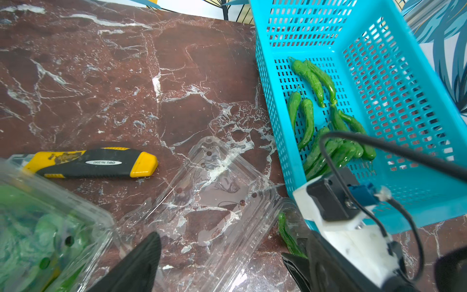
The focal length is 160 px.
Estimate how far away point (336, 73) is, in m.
0.357
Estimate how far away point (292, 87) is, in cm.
33.1
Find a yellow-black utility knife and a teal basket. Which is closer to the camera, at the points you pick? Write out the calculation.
Yellow-black utility knife: at (109, 161), depth ≈ 20.0 cm
Teal basket: at (354, 37), depth ≈ 33.8 cm
Comparison: 20.0 < 33.8
Closer to the camera: yellow-black utility knife
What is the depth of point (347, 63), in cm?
35.7
